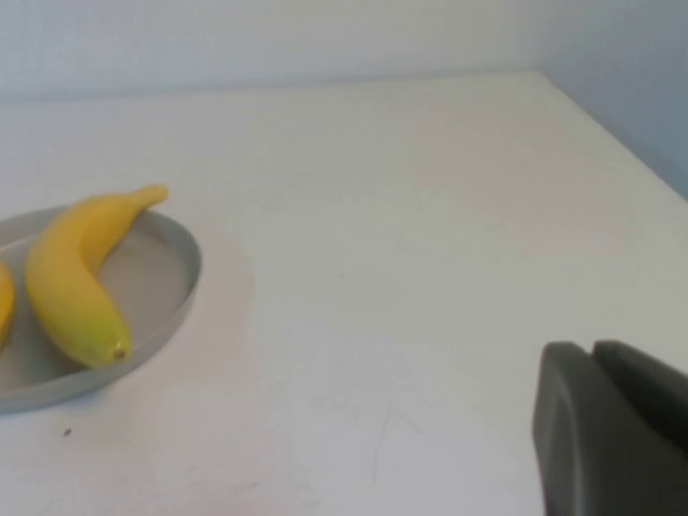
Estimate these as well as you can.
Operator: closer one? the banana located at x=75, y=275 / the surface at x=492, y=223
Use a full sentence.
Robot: Between the banana located at x=75, y=275 and the surface at x=492, y=223, the one more in the foreground is the banana located at x=75, y=275.
